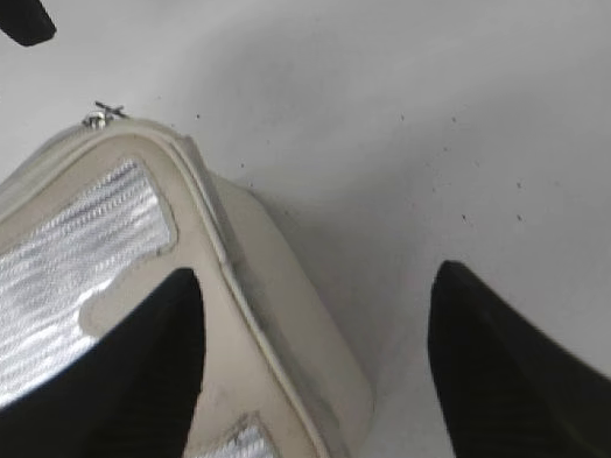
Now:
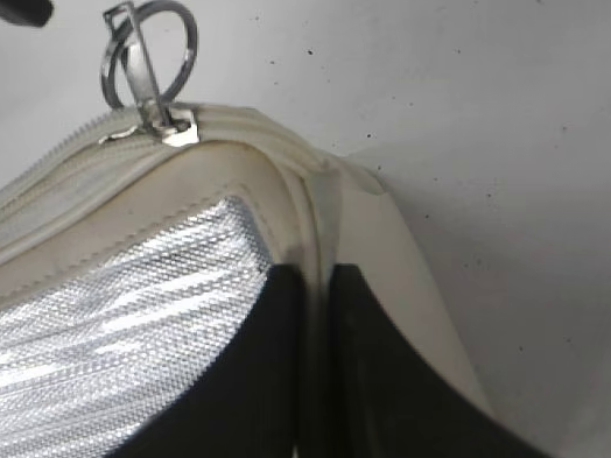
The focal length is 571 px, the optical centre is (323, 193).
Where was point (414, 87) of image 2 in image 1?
[269, 131]
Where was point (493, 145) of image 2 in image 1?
[321, 160]
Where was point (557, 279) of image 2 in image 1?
[370, 238]
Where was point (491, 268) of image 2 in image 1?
[330, 239]
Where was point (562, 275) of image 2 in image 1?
[372, 235]
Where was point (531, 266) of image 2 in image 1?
[353, 233]
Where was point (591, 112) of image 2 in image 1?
[373, 133]
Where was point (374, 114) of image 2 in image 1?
[245, 151]
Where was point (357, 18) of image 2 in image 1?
[228, 92]
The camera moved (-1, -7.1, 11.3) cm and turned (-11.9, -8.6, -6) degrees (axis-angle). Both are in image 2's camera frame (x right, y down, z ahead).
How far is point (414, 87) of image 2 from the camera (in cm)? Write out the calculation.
In image 1: (269, 131)
Lens distortion: small
Corrected for the turn = (269, 131) rotated by (11.9, 8.6, 6) degrees = (368, 6)
Shift in y = 6 - 87 = -81 px
Pixels from centre = 6 - 193 = -187 px
Depth = (focal length * move down - pixels from centre * move ahead) / shift = (571 * (-7.1) - (-187) * 11.3) / (-81) = (-4054.1 - (-2113.1)) / (-81) = -1941 / (-81) = 24.0 cm
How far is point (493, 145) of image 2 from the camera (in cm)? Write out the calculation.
In image 1: (321, 160)
Lens distortion: small
Corrected for the turn = (321, 160) rotated by (11.9, 8.6, 6) degrees = (419, 41)
Shift in y = 41 - 145 = -104 px
Pixels from centre = 41 - 193 = -152 px
Depth = (focal length * move down - pixels from centre * move ahead) / shift = (571 * (-7.1) - (-152) * 11.3) / (-104) = (-4054.1 - (-1717.6)) / (-104) = -2336.5 / (-104) = 22.5 cm
